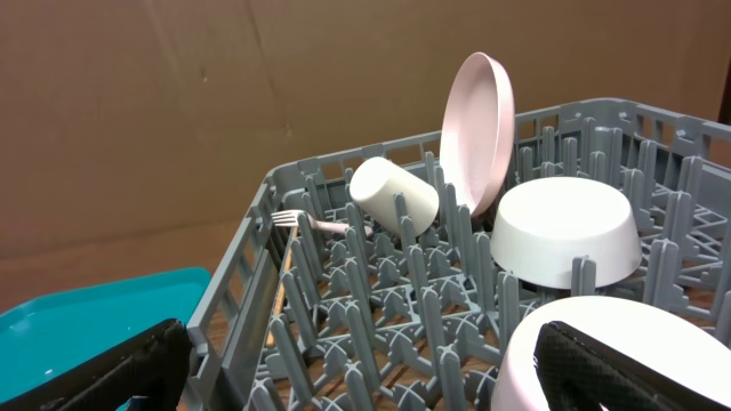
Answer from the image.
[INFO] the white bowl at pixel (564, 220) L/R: Right
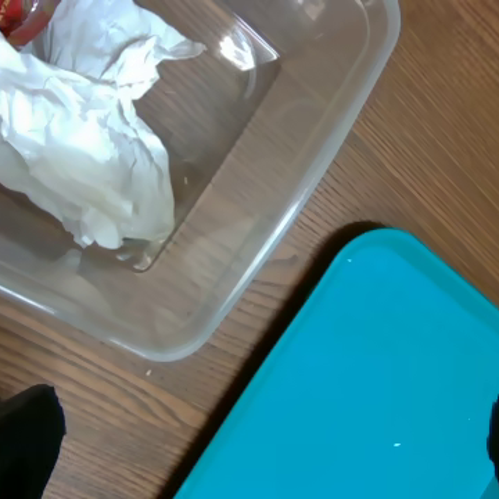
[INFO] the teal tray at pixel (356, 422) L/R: Right
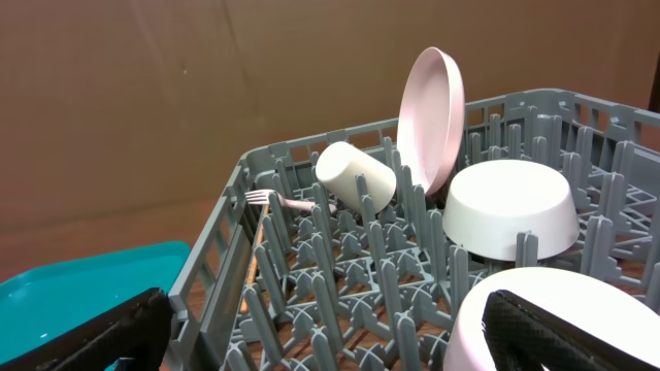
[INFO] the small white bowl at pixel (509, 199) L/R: Right
